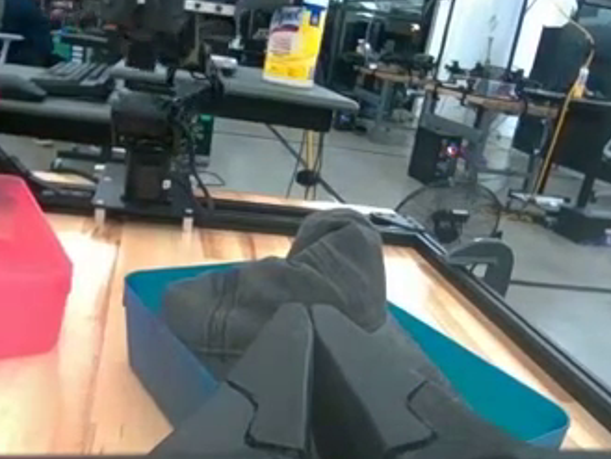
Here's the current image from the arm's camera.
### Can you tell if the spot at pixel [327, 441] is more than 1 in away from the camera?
yes

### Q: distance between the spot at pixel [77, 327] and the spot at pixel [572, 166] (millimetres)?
Just about 4909 mm.

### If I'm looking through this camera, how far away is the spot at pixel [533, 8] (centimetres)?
Looks like 514.9 cm.

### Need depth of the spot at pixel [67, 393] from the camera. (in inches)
Somewhere near 15.6 in.

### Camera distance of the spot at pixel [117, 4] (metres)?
It's 0.520 m away.

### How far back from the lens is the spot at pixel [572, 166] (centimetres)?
Close to 480.2 cm.

